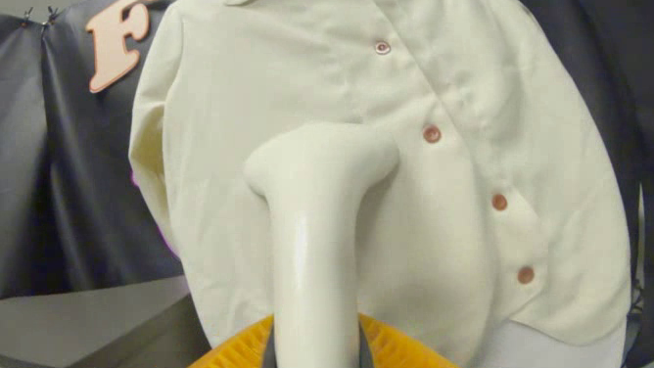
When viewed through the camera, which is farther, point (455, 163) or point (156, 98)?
point (156, 98)

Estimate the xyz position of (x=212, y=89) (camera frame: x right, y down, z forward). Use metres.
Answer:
(-0.103, -0.098, 0.267)

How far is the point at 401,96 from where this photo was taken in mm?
254

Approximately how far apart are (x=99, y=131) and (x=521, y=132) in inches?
32.35

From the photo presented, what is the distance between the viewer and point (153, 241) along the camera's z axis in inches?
24.97

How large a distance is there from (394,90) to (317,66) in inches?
2.79

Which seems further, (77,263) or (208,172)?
(77,263)

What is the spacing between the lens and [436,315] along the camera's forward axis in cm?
21.2

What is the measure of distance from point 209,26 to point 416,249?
12.42 inches

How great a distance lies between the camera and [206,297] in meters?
0.224

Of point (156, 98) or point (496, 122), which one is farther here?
point (156, 98)

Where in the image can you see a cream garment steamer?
[313, 259]

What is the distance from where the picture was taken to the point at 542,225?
0.229 meters

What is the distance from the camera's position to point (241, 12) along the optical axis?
0.923 feet

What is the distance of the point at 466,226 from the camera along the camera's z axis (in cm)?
22.5

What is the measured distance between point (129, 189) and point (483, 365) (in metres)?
0.737

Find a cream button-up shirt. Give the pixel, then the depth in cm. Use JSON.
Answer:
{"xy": [313, 73], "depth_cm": 26.2}

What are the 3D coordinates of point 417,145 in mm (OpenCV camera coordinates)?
(71, -35, 243)

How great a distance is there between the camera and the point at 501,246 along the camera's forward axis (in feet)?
0.737
